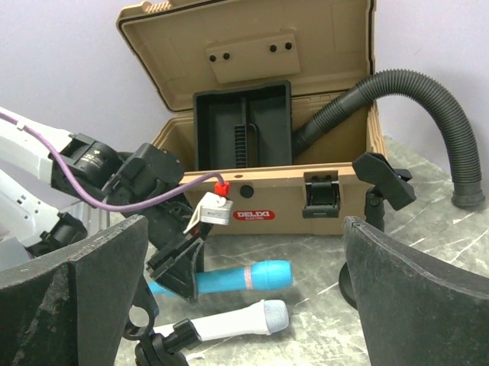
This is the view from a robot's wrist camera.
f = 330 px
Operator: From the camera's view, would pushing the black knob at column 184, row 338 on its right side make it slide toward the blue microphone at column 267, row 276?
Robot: No.
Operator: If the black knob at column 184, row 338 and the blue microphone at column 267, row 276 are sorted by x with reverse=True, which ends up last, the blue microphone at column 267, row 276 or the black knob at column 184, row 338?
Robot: The black knob.
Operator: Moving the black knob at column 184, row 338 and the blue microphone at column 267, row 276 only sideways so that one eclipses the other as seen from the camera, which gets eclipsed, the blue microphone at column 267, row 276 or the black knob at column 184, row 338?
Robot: The blue microphone.
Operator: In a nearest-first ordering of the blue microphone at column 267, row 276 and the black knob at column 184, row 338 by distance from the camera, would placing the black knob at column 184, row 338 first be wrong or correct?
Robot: Correct.
